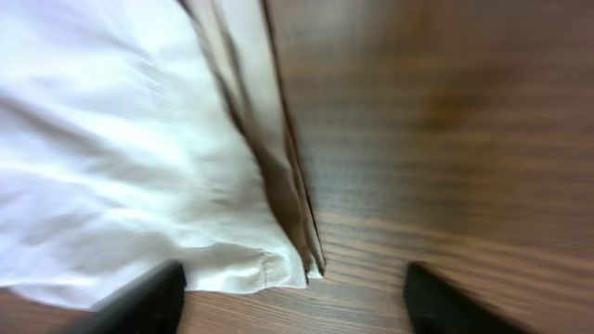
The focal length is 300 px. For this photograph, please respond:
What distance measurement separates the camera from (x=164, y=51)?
0.431 ft

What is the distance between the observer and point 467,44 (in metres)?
0.103

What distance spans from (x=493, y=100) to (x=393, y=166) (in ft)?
0.146

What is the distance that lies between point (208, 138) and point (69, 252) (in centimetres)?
16.4

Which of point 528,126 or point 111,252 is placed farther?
point 111,252

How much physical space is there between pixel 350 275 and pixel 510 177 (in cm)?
9.6

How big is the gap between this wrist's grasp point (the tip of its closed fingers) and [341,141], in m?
0.063

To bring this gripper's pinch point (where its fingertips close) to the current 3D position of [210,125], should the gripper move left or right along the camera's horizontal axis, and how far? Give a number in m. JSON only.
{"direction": "left", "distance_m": 0.040}

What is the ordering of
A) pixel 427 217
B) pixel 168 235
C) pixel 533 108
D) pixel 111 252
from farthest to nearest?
pixel 111 252, pixel 168 235, pixel 427 217, pixel 533 108

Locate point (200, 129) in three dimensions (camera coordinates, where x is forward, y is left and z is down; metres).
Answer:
(0.147, 0.046, -0.018)

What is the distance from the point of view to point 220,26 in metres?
0.120

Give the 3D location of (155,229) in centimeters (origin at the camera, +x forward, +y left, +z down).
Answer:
(19.1, 8.8, 4.1)

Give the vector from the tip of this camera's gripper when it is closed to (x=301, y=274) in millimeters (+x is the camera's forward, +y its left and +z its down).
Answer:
(83, -4, 29)

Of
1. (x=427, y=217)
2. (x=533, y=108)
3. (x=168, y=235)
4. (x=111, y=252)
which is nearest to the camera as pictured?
(x=533, y=108)

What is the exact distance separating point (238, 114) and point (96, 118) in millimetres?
84

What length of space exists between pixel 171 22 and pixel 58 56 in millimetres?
68

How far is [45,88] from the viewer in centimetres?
15.9

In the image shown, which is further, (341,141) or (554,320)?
(554,320)

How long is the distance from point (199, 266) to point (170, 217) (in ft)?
0.122

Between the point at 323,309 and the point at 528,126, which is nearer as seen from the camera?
the point at 528,126

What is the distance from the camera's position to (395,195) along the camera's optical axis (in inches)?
5.51

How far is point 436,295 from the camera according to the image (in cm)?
7.5

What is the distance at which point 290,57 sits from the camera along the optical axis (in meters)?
0.120

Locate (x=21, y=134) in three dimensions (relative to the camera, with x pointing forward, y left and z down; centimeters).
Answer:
(17.9, 16.3, -1.9)

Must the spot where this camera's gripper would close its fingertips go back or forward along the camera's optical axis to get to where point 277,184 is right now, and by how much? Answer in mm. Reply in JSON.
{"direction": "forward", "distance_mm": 58}

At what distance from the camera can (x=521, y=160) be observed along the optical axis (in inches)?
4.64

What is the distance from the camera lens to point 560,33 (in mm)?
95
